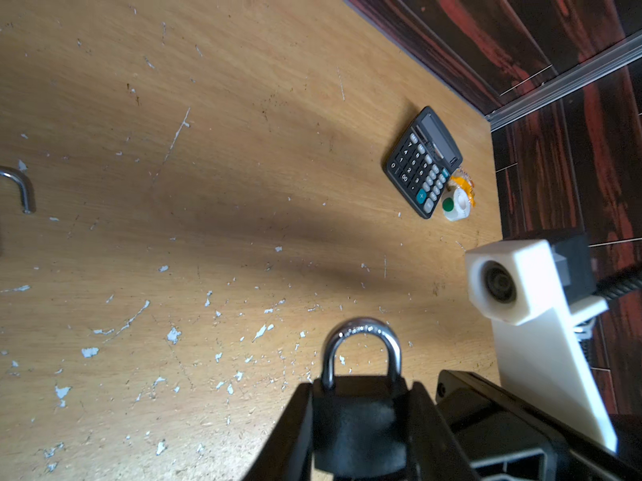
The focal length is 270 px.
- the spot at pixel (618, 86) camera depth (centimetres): 47.9
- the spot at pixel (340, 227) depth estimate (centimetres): 35.3
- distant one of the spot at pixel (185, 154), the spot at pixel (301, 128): spot at pixel (301, 128)
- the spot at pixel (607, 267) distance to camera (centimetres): 45.6
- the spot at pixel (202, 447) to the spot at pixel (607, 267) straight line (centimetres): 70.5
